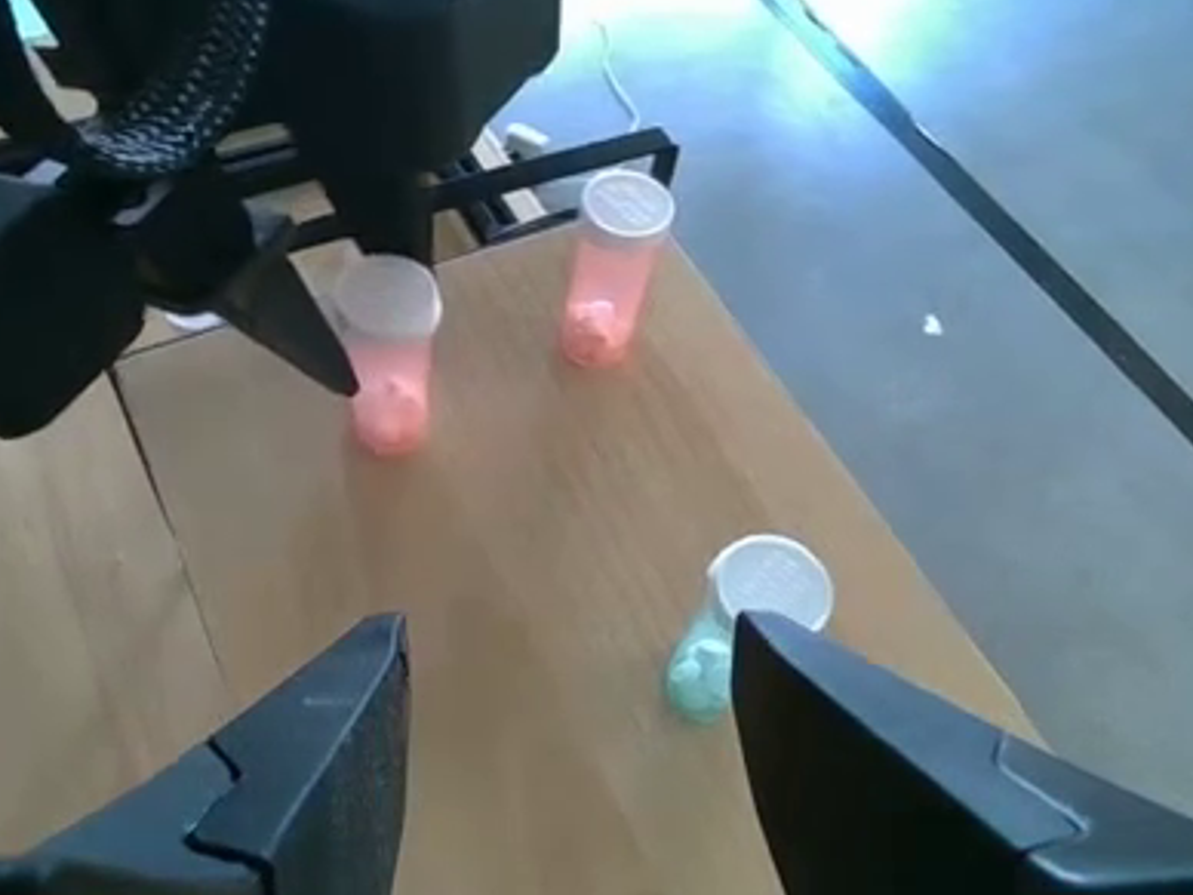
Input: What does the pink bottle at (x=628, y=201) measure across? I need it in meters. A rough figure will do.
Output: 0.02 m
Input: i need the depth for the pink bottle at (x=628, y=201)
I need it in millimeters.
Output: Roughly 286 mm from the viewpoint.
